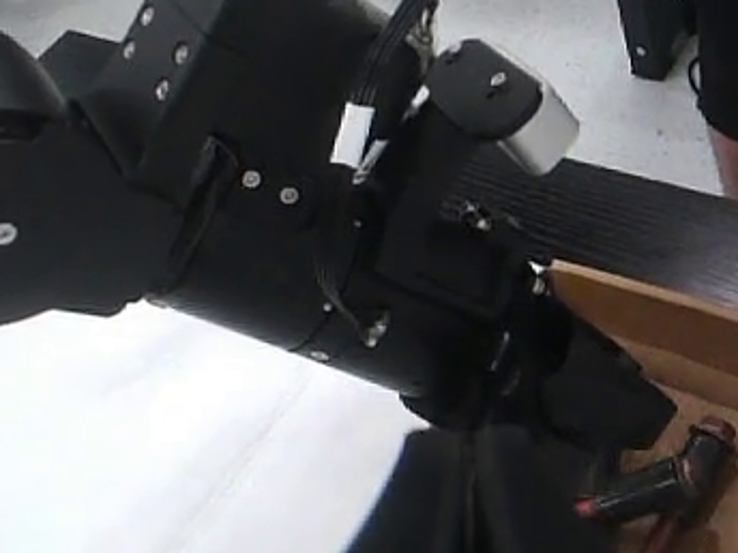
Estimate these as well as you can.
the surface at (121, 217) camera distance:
28.4 centimeters.
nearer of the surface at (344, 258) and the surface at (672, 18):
The surface at (344, 258).
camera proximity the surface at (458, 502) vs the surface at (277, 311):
The surface at (458, 502).
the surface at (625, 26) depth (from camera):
152.0 centimeters.
